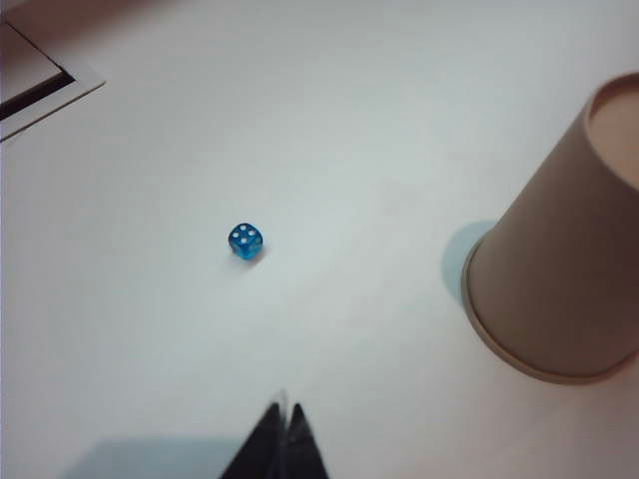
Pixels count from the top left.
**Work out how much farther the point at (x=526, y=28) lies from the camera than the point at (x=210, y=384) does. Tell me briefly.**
Roughly 124 mm.

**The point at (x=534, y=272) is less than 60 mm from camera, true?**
No.

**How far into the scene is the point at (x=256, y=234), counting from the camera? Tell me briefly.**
It's roughly 202 mm from the lens.

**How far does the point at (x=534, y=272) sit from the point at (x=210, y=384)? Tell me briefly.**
Best guess: 126 mm.

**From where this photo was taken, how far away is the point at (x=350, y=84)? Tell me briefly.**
273 mm.

